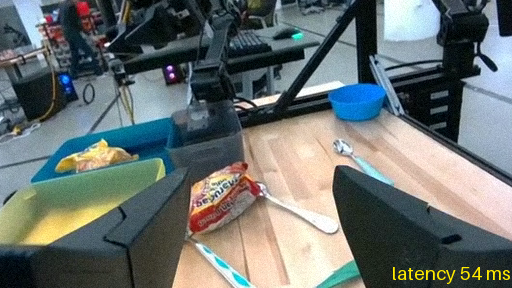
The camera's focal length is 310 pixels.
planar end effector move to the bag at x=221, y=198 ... left by 0.03 m and down by 0.18 m
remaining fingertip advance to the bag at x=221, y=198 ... 0.27 m
